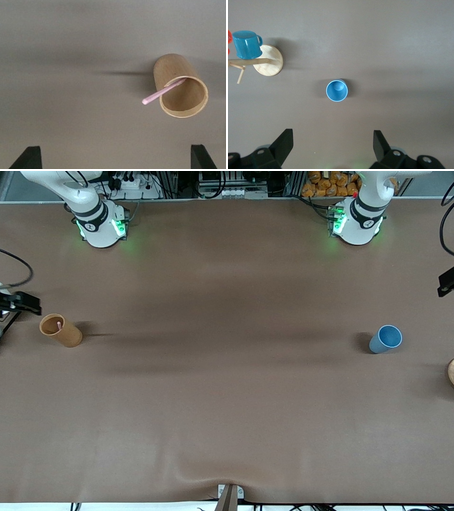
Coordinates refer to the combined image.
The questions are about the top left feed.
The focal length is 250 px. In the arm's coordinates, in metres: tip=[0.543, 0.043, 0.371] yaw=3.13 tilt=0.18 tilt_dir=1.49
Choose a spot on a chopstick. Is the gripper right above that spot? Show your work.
Chopstick: at (162, 91)
Going straight down, the gripper lands at: (128, 32)
Gap right in the picture: about 0.057 m
Gap up in the picture: about -0.070 m
Picture right, in the arm's axes = (cos(yaw), sin(yaw)) = (cos(3.13), sin(3.13)) = (-1.000, 0.012)
Picture up, in the arm's axes = (-sin(yaw), cos(yaw)) = (-0.012, -1.000)
Move = gap right * picture right + gap up * picture up = 0.057 * (-1.000, 0.012) + (-0.070) * (-0.012, -1.000) = (-0.056, 0.071) m
Goal = tip + move = (0.543, 0.043) + (-0.056, 0.071) = (0.487, 0.114) m
Distance to move = sqrt((-0.056)^2 + 0.071^2) = 0.090 m
Lined up (within 0.02 m)? 0.090 >= 0.02, so no
